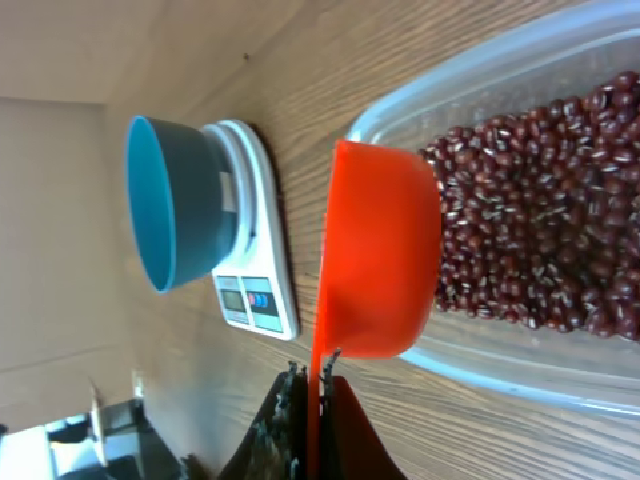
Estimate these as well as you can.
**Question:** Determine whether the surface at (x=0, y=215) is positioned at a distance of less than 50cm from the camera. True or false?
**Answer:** false

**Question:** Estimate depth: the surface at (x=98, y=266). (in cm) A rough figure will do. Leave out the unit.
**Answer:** 111

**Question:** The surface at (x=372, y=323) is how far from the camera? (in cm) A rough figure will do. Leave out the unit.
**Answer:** 11

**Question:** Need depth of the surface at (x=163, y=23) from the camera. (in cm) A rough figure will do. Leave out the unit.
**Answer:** 63

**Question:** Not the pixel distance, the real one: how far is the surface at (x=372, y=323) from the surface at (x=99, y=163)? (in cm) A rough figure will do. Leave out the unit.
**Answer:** 117

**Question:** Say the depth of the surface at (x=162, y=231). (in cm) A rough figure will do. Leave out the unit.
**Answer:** 48

